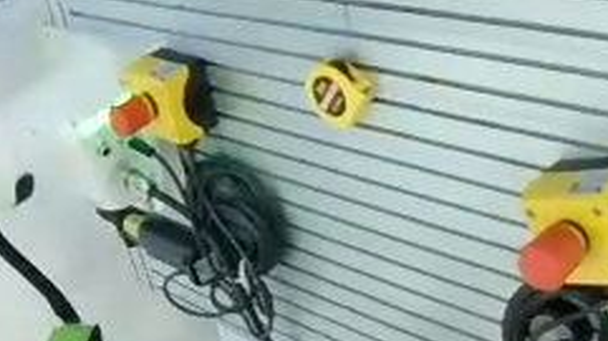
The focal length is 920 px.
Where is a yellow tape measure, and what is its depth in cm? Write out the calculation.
Location: (341, 94)
Opposite edges: (314, 72), (362, 113)
Size in pixels = sqrt((362 - 314)^2 + (113 - 72)^2) = 63 px
Real size ≈ 5.7 cm
Distance from the camera = focal length * real size / size in pixels = 920 * 5.7 / 63 = 83.2 cm
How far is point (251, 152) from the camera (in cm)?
96.6
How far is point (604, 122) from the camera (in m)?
0.64
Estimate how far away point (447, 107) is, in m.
0.74
